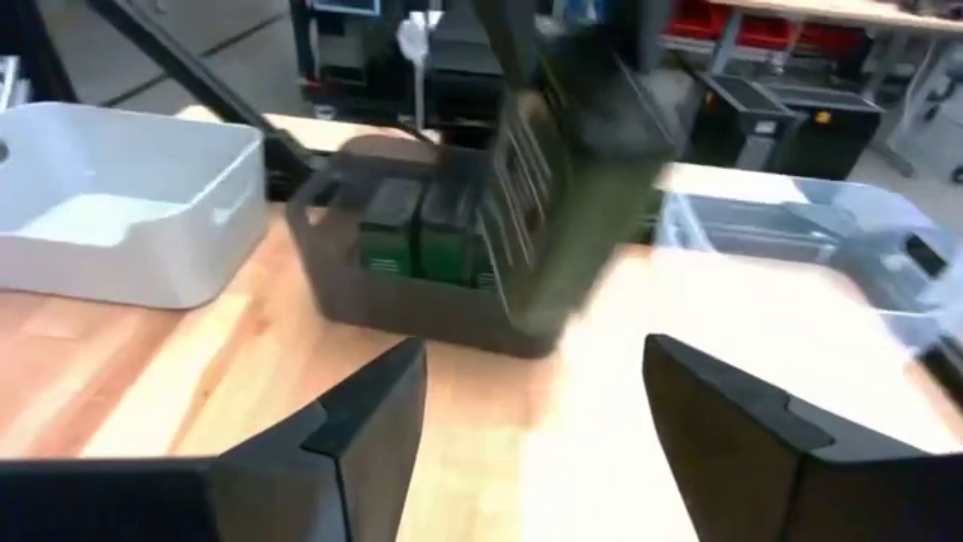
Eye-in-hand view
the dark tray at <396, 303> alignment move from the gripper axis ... Left: 6.7 cm, down: 7.3 cm
